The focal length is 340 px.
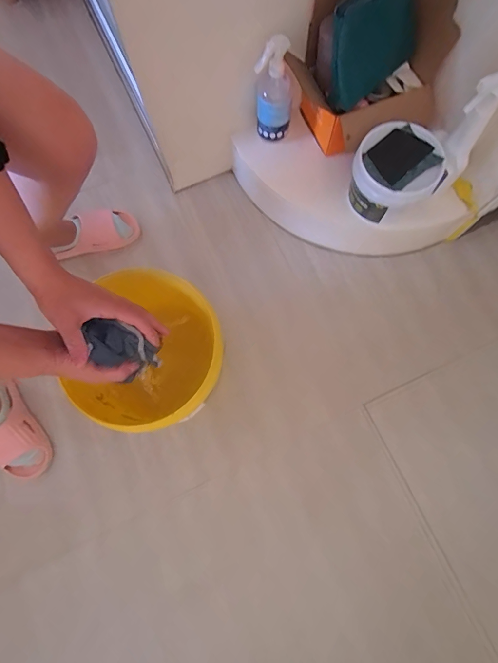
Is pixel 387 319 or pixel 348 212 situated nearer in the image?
pixel 348 212

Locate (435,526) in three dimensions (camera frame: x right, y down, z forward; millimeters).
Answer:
(386, 403, 708)

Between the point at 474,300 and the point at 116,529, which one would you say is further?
the point at 474,300

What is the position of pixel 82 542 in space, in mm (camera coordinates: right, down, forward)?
(-362, 458, 745)

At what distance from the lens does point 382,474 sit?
73.4 centimetres

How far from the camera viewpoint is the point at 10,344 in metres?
0.395

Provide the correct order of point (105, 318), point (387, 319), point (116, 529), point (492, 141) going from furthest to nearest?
point (387, 319) → point (116, 529) → point (492, 141) → point (105, 318)

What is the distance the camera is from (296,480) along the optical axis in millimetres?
737

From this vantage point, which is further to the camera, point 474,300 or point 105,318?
point 474,300

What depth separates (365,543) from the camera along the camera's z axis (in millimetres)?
695

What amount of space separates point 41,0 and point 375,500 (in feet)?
5.622

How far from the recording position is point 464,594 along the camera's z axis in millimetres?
681

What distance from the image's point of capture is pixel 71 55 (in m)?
1.085

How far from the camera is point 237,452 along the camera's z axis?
76.0 cm

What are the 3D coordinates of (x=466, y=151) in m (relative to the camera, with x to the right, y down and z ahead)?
(0.408, -0.339, 0.643)

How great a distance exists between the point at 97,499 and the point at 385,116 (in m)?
1.013

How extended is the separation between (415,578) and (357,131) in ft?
2.974

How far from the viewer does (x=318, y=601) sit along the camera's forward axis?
67.5 cm

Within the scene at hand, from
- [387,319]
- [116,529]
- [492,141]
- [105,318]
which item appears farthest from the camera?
[387,319]

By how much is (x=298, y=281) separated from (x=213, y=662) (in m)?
0.823

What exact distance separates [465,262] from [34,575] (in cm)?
124.3

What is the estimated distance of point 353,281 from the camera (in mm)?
868

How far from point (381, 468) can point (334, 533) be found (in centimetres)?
16.7
